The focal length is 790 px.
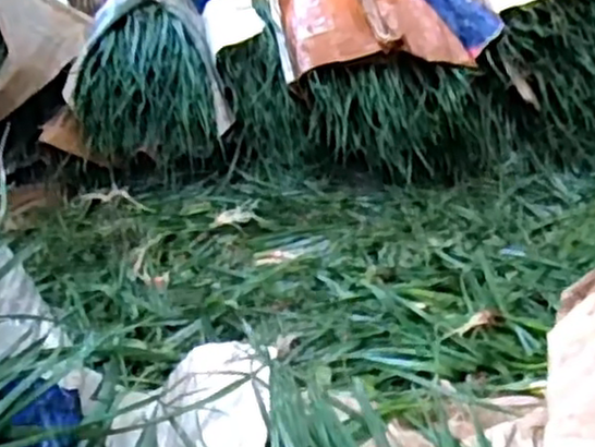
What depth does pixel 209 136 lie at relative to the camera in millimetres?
1682

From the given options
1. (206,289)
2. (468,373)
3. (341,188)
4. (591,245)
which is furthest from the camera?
(341,188)

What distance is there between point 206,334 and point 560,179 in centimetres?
95.0

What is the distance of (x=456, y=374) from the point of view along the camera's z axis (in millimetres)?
1059

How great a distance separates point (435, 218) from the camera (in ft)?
5.37

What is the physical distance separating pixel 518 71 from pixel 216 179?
68.1cm

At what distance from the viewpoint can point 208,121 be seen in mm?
1687

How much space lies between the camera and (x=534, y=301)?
1.30m

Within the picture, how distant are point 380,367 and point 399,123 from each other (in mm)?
732

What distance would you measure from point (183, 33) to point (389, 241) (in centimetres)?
76.0

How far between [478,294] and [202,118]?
2.445 feet

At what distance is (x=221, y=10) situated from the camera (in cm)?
190.7

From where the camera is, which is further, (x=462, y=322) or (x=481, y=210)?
(x=481, y=210)

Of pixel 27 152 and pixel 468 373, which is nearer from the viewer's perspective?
pixel 468 373

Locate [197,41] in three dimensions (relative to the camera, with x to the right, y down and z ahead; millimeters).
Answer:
(-228, -415, 1803)

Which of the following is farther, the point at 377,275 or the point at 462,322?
the point at 377,275

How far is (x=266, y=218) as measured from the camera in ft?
4.67

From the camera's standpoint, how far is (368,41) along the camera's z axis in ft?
5.43

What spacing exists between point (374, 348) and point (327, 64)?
0.71 m

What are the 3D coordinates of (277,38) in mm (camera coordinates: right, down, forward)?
(-47, -427, 1835)

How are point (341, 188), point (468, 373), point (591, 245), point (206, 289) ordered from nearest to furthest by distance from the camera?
point (468, 373) < point (206, 289) < point (591, 245) < point (341, 188)

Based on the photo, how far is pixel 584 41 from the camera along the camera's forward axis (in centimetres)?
169.8

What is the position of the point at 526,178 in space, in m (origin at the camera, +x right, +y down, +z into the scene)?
(0.495, -0.098, 1.758)
